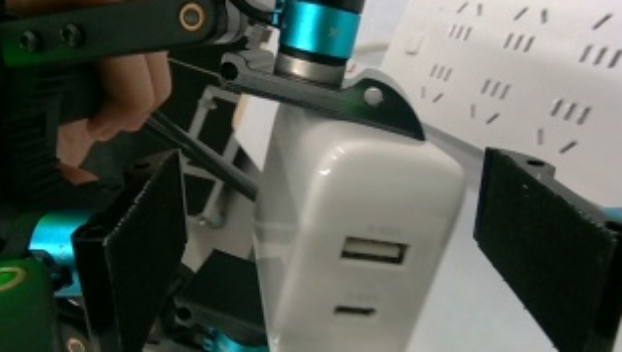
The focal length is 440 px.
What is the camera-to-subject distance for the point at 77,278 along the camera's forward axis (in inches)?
3.02

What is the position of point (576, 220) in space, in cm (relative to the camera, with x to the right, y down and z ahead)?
(4.7, 0.8, 8.1)

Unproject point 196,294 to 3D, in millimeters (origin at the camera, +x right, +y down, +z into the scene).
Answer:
(-23, 23, 87)

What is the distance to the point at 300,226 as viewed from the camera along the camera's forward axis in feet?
0.208

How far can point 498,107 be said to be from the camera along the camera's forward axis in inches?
8.71

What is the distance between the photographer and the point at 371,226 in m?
0.064

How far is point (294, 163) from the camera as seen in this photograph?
0.070 m

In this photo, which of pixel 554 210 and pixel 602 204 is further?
pixel 602 204

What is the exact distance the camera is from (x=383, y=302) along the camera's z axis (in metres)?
0.069

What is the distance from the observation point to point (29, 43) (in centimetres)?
7.5

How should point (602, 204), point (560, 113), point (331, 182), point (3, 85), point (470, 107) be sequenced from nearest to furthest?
point (331, 182) → point (3, 85) → point (602, 204) → point (560, 113) → point (470, 107)

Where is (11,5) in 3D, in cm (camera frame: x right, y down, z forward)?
(-5.9, -3.4, 8.0)

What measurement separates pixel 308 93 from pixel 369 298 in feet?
0.109

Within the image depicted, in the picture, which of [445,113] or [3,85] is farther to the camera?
[445,113]

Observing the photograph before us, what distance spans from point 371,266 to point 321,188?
15 mm

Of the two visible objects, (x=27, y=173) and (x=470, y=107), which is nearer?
(x=27, y=173)

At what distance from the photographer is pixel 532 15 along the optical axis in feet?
0.710

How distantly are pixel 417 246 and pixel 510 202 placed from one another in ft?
0.156

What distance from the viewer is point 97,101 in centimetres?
13.0

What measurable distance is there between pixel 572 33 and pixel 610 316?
0.163m

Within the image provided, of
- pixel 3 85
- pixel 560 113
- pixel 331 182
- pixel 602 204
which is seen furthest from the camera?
pixel 560 113

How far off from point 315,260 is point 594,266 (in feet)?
0.158
